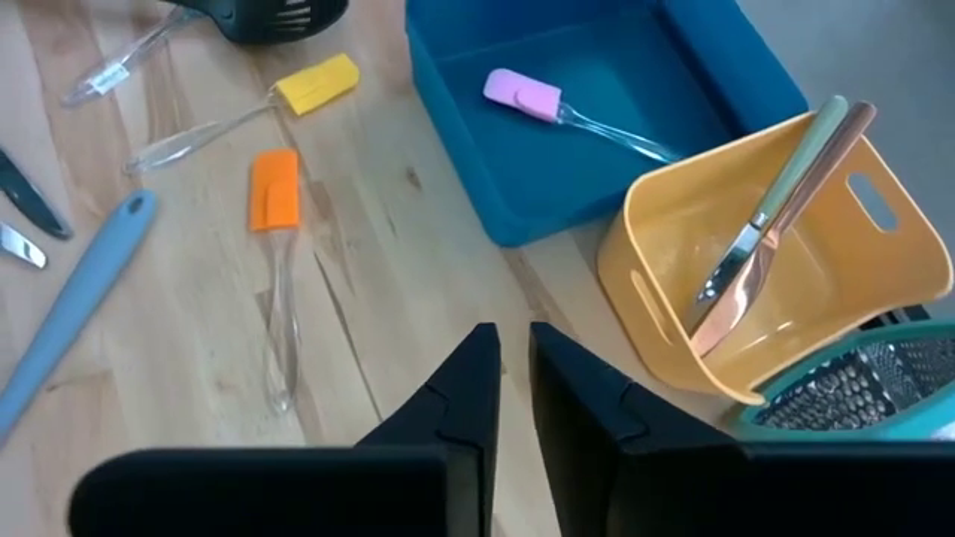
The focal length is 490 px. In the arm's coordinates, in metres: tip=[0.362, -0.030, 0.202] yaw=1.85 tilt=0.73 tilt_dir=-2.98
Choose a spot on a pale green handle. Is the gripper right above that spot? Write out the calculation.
Pale green handle: at (833, 111)
Going straight down, the gripper lands at: (457, 412)
Offset right in the image ≈ 0.243 m
Offset up in the image ≈ 0.190 m
Image right, in the arm's axes = (cos(yaw), sin(yaw)) = (cos(1.85), sin(1.85)) = (-0.276, 0.961)
Image up, in the arm's axes = (-sin(yaw), cos(yaw)) = (-0.961, -0.276)
Move = offset right × image right + offset up × image up = 0.243 × (-0.276, 0.961) + 0.190 × (-0.961, -0.276) = (-0.250, 0.181) m
Goal = tip + move = (0.362, -0.030) + (-0.250, 0.181) = (0.112, 0.151) m
Length of the move = √((-0.250)² + 0.181²) = 0.309 m
Lined up (within 0.02 m)? 0.309 ≥ 0.02, so no
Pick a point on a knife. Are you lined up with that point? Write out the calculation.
Knife: at (24, 203)
Going straight down, the gripper lands at: (457, 412)
Offset right in the image ≈ -0.277 m
Offset up in the image ≈ 0.120 m
Image right, in the arm's axes = (cos(yaw), sin(yaw)) = (cos(1.85), sin(1.85)) = (-0.276, 0.961)
Image up, in the arm's axes = (-sin(yaw), cos(yaw)) = (-0.961, -0.276)
Move = offset right × image right + offset up × image up = -0.277 × (-0.276, 0.961) + 0.120 × (-0.961, -0.276) = (-0.039, -0.299) m
Goal = tip + move = (0.362, -0.030) + (-0.039, -0.299) = (0.323, -0.329) m
Length of the move = √((-0.039)² + (-0.299)²) = 0.302 m
Lined up (within 0.02 m)? 0.302 ≥ 0.02, so no
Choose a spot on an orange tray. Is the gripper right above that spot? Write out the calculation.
Orange tray: at (854, 269)
Going straight down, the gripper lands at: (457, 412)
Offset right in the image ≈ 0.292 m
Offset up in the image ≈ 0.105 m
Image right, in the arm's axes = (cos(yaw), sin(yaw)) = (cos(1.85), sin(1.85)) = (-0.276, 0.961)
Image up, in the arm's axes = (-sin(yaw), cos(yaw)) = (-0.961, -0.276)
Move = offset right × image right + offset up × image up = 0.292 × (-0.276, 0.961) + 0.105 × (-0.961, -0.276) = (-0.181, 0.252) m
Goal = tip + move = (0.362, -0.030) + (-0.181, 0.252) = (0.181, 0.222) m
Length of the move = √((-0.181)² + 0.252²) = 0.310 m
Lined up (within 0.02 m)? 0.310 ≥ 0.02, so no
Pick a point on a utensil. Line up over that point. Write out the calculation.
Utensil: at (111, 251)
Going straight down, the gripper lands at: (457, 412)
Offset right in the image ≈ -0.216 m
Offset up in the image ≈ 0.089 m
Image right, in the arm's axes = (cos(yaw), sin(yaw)) = (cos(1.85), sin(1.85)) = (-0.276, 0.961)
Image up, in the arm's axes = (-sin(yaw), cos(yaw)) = (-0.961, -0.276)
Move = offset right × image right + offset up × image up = -0.216 × (-0.276, 0.961) + 0.089 × (-0.961, -0.276) = (-0.026, -0.232) m
Goal = tip + move = (0.362, -0.030) + (-0.026, -0.232) = (0.336, -0.262) m
Length of the move = √((-0.026)² + (-0.232)²) = 0.233 m
Lined up before moving (within 0.02 m)? 0.233 ≥ 0.02, so no
